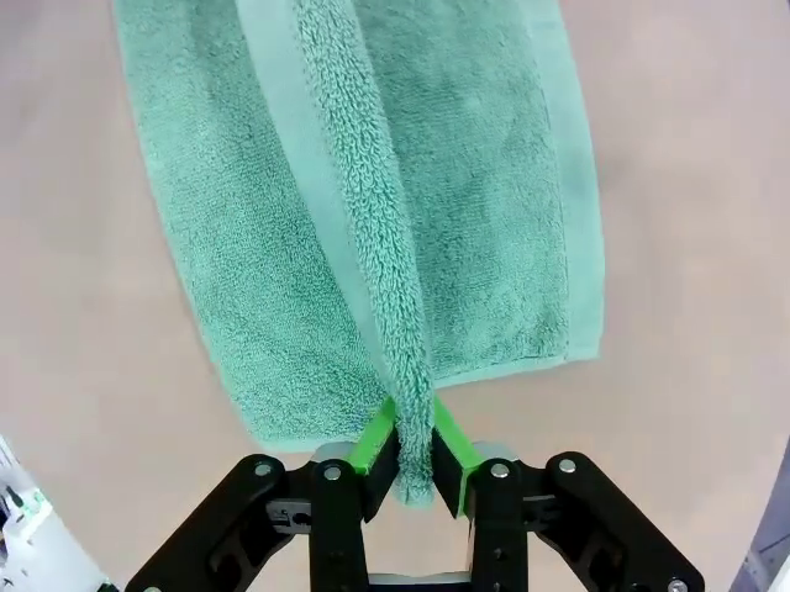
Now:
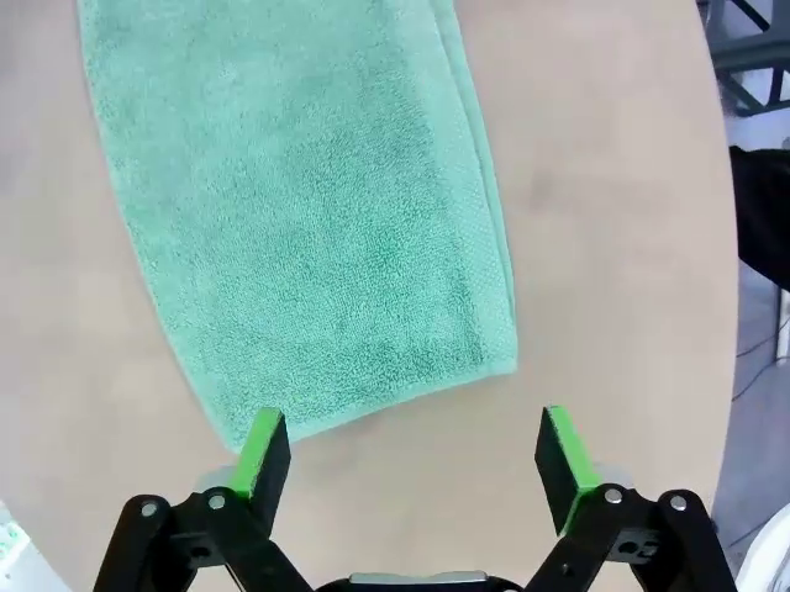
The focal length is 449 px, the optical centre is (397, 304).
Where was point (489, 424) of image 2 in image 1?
[561, 413]
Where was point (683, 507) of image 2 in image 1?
on the gripper
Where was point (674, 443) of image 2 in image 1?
[741, 443]
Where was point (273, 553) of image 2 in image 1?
on the gripper
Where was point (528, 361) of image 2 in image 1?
[609, 347]
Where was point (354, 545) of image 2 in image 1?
[403, 534]
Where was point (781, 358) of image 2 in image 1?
out of view
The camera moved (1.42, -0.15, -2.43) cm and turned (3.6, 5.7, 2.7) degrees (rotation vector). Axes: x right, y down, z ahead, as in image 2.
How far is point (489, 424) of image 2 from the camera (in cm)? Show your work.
Same point in image 1: (561, 413)
Lens distortion: too large to triangulate
Estimated depth ~ 25.0 cm
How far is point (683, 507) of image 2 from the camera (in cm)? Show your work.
Same point in image 1: it moves with the camera, so can't triangulate
Estimated depth ~ 8.6 cm
